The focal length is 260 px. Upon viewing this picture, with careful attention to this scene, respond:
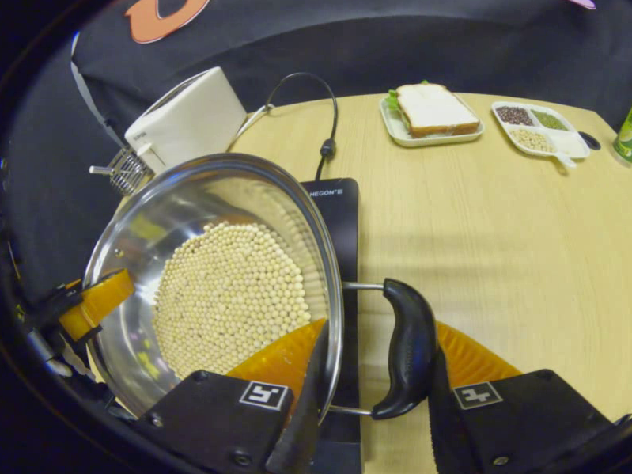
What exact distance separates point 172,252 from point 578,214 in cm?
49.5

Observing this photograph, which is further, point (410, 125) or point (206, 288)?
point (410, 125)

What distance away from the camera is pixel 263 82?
49.0 centimetres

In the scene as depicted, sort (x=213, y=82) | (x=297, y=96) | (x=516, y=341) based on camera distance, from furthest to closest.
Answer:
1. (x=297, y=96)
2. (x=213, y=82)
3. (x=516, y=341)

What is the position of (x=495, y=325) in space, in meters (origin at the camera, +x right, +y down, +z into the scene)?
(0.159, 0.098, 0.178)

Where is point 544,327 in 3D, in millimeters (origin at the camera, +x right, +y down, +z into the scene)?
(210, 106, 154)

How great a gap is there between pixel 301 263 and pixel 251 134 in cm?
37.9

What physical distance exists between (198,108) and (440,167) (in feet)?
1.28

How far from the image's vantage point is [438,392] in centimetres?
6.9

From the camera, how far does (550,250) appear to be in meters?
0.19

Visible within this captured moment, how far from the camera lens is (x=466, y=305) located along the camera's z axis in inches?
7.83

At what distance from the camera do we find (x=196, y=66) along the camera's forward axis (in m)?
0.43

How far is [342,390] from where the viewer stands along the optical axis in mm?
152

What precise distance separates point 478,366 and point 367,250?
193 millimetres

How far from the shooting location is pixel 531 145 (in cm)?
24.3

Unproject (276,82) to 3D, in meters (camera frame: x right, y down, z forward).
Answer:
(-0.115, -0.401, 0.490)

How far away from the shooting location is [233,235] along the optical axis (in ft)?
0.78

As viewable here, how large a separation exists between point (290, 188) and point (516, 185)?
27.9cm

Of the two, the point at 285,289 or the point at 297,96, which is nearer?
the point at 285,289

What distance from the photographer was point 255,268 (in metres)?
0.21

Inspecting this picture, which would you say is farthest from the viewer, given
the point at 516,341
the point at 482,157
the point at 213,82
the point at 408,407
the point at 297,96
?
the point at 297,96

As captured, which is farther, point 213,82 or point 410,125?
point 213,82

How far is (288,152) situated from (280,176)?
244 mm
